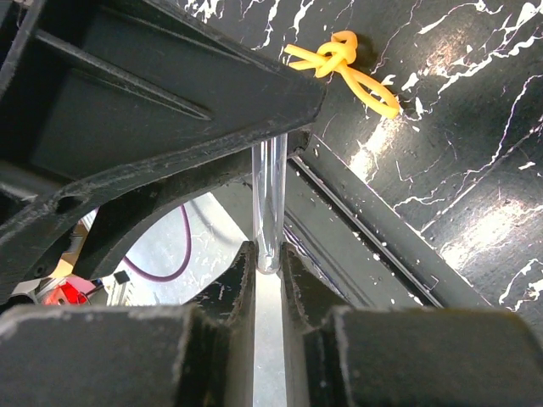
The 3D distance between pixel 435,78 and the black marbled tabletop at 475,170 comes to 73 mm.
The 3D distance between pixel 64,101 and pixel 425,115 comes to 238 mm.
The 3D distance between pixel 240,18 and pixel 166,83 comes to 300 mm.
